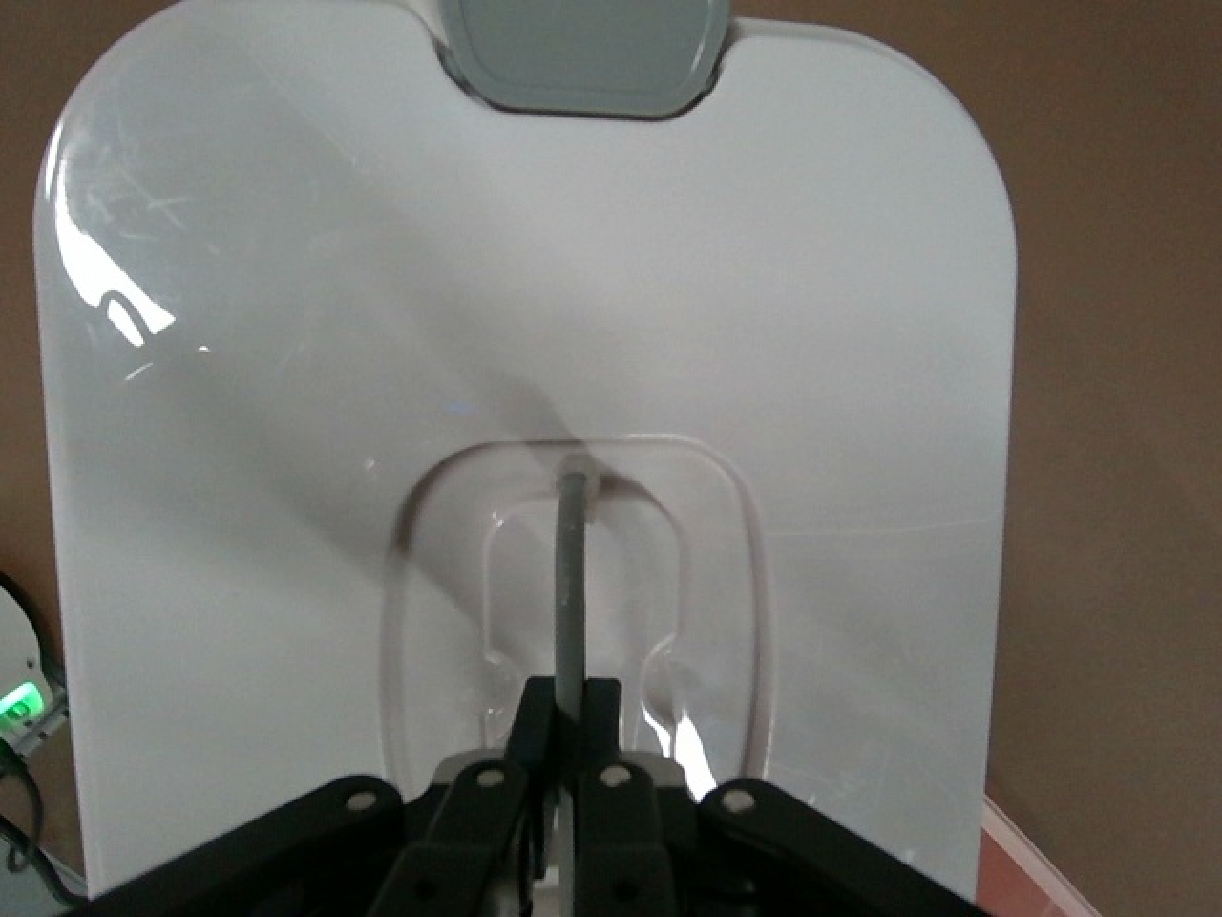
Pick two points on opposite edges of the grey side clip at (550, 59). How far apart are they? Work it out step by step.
Real size ~ 5.7 cm
Opposite edges: (451, 59), (716, 59)
Apparent size = 716 - 451 = 265 px
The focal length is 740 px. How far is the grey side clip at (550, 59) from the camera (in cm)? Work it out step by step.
Distance from the camera = focal length * real size / apparent size = 740 * 5.7 / 265 = 15.9 cm
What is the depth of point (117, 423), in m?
0.161
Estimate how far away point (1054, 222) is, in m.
0.430
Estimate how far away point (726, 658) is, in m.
0.181
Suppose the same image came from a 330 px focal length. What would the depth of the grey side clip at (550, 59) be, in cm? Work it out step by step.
Distance from the camera = focal length * real size / apparent size = 330 * 5.7 / 265 = 7.1 cm
